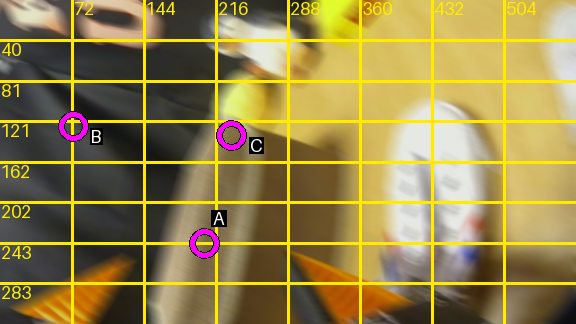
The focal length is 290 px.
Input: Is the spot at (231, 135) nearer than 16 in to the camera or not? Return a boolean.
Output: True
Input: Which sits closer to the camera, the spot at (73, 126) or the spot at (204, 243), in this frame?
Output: spot at (204, 243)
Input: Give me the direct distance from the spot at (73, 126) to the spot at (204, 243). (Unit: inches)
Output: 42.6
